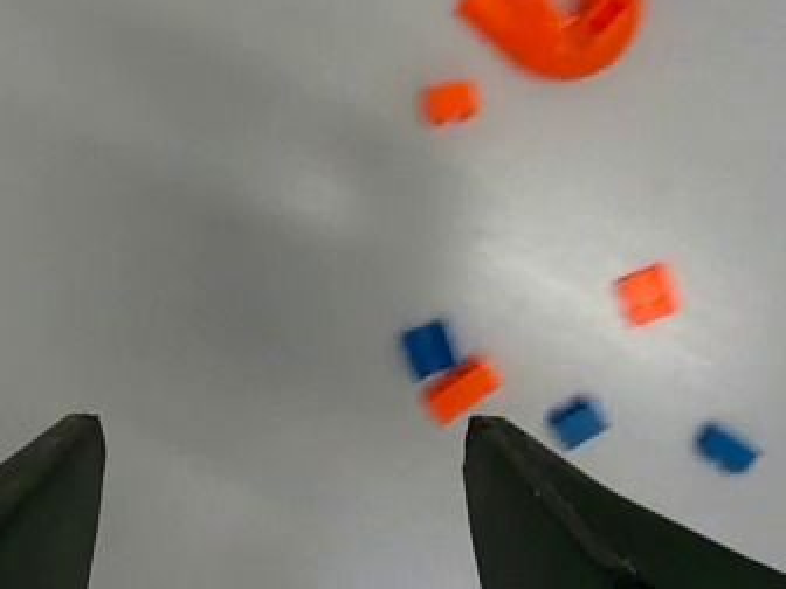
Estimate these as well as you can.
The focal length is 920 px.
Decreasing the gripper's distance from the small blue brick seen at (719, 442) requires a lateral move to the right.
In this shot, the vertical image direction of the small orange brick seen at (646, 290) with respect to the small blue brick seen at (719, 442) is up.
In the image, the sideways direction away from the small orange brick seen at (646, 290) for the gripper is left.
